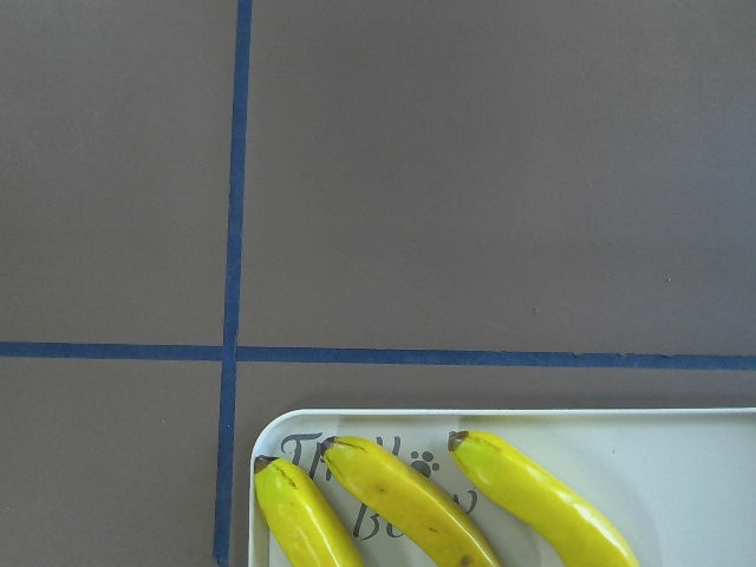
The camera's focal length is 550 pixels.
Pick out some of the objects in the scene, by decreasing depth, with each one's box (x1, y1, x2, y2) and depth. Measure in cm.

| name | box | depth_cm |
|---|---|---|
| white tray | [249, 409, 756, 567] | 37.0 |
| yellow banana | [449, 431, 639, 567] | 32.9 |
| yellow banana | [322, 436, 502, 567] | 32.6 |
| yellow banana | [254, 456, 363, 567] | 32.4 |

